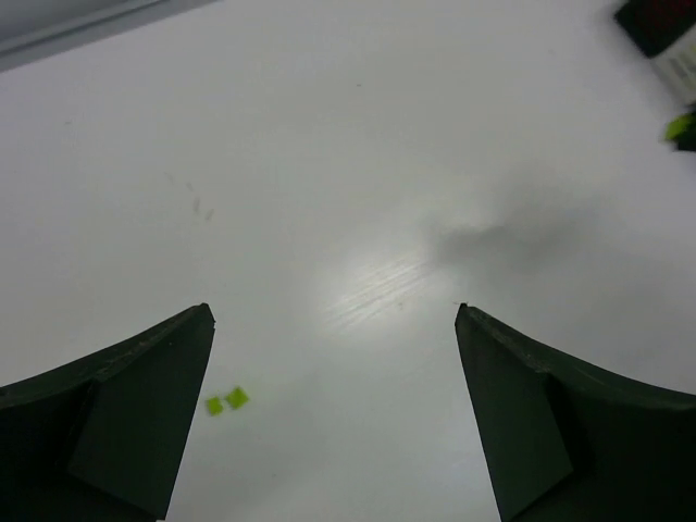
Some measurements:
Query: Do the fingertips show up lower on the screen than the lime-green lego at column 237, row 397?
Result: No.
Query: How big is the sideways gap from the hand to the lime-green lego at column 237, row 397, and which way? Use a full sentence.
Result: The lateral move that lines the hand up with the lime-green lego at column 237, row 397 is 0.101 metres to the left.
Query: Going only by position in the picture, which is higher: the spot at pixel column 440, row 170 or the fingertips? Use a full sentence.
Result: In the picture, the spot at pixel column 440, row 170 appears higher than the fingertips.
